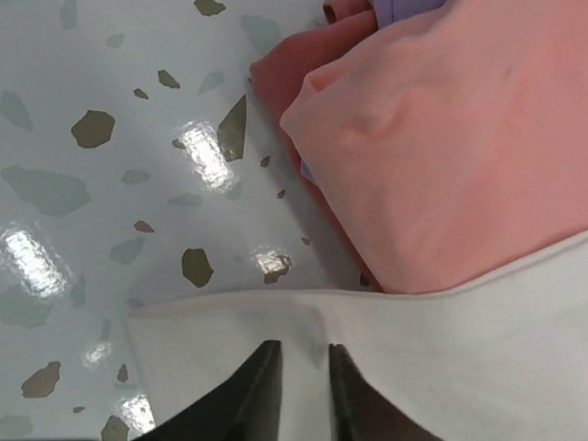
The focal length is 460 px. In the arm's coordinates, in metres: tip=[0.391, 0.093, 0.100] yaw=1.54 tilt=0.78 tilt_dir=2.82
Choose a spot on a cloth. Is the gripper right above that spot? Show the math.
Cloth: pixel (493, 126)
Going straight down, the gripper lands at: (276, 322)
Gap right in the picture ≈ 0.076 m
Gap up in the picture ≈ 0.079 m
Picture right, in the arm's axes = (cos(yaw), sin(yaw)) = (cos(1.54), sin(1.54)) = (0.031, 1.000)
Picture up, in the arm's axes = (-sin(yaw), cos(yaw)) = (-1.000, 0.031)
Move = gap right · picture right + gap up · picture up = 0.076 · (0.031, 1.000) + 0.079 · (-1.000, 0.031) = (-0.077, 0.078) m
Target = tip + move = (0.391, 0.093) + (-0.077, 0.078) = (0.314, 0.171) m
Distance to move = √((-0.077)² + 0.078²) = 0.110 m
Lined up (within 0.02 m)? 0.110 ≥ 0.02, so no
